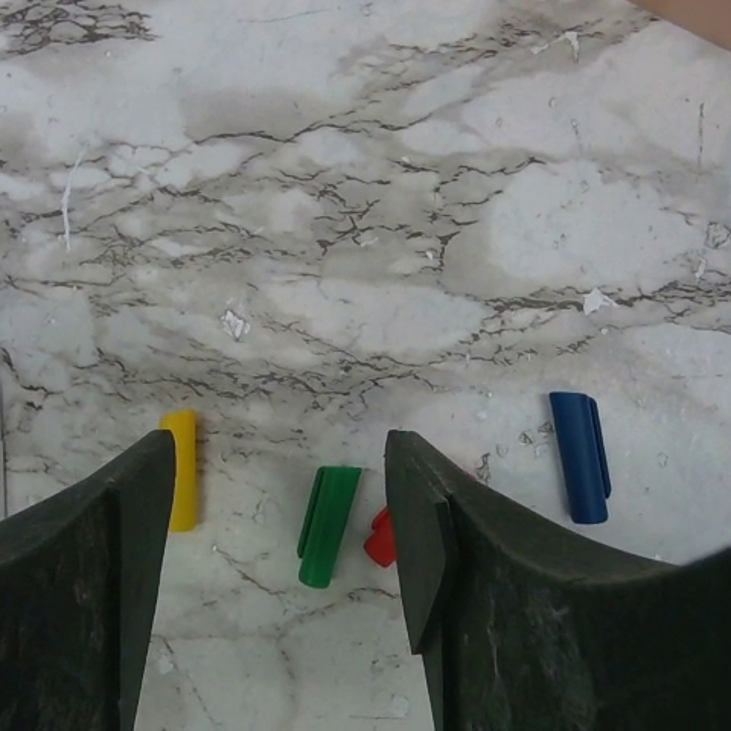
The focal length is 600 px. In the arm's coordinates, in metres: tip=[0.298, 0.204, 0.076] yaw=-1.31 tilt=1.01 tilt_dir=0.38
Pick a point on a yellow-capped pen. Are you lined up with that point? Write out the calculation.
Yellow-capped pen: at (188, 495)
Going straight down, the gripper lands at: (316, 440)
Error right in the image ≈ -0.043 m
Error up in the image ≈ -0.018 m
Image right, in the arm's axes = (cos(yaw), sin(yaw)) = (cos(-1.31), sin(-1.31)) = (0.258, -0.966)
Image up, in the arm's axes = (-sin(yaw), cos(yaw)) = (0.966, 0.258)
Move = error right × image right + error up × image up = -0.043 × (0.258, -0.966) + (-0.018) × (0.966, 0.258) = (-0.028, 0.037) m
New position = tip + move = (0.298, 0.204) + (-0.028, 0.037) = (0.270, 0.241) m
Distance to move = √((-0.028)² + 0.037²) = 0.046 m
Lined up (within 0.02 m)? 0.046 ≥ 0.02, so no
